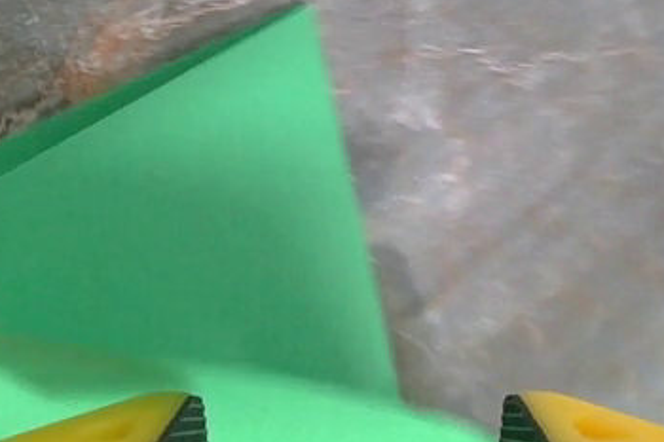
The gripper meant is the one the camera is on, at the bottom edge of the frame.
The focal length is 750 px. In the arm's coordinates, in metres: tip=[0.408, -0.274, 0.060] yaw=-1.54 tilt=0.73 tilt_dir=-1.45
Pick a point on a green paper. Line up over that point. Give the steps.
Green paper: at (181, 260)
Going straight down, the gripper lands at: (178, 285)
Gap right in the image ≈ 0.001 m
Gap up in the image ≈ 0.004 m
Image right, in the arm's axes = (cos(yaw), sin(yaw)) = (cos(-1.54), sin(-1.54)) = (0.031, -1.000)
Image up, in the arm's axes = (-sin(yaw), cos(yaw)) = (1.000, 0.031)
Move = gap right × image right + gap up × image up = 0.001 × (0.031, -1.000) + 0.004 × (1.000, 0.031) = (0.004, -0.001) m
Target = tip + move = (0.408, -0.274) + (0.004, -0.001) = (0.412, -0.275) m
Length of the move = √(0.004² + (-0.001)²) = 0.004 m
Lined up before the move (within 0.02 m)? 0.004 < 0.02, so yes
